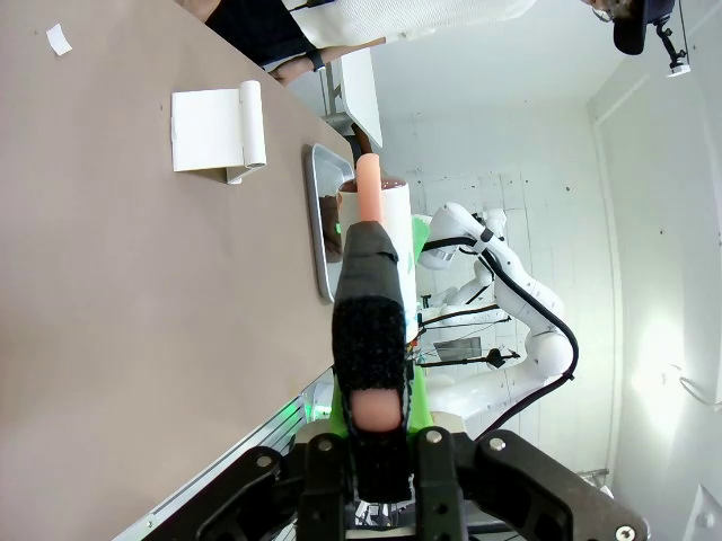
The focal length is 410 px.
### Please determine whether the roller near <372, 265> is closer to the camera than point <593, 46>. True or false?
true

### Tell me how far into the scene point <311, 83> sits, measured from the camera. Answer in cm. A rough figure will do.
~236 centimeters

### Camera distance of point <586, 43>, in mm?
~2542 millimeters

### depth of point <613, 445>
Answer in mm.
~3718 millimeters

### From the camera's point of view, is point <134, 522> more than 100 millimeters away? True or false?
true

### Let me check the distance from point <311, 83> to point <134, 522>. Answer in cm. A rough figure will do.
~258 centimeters

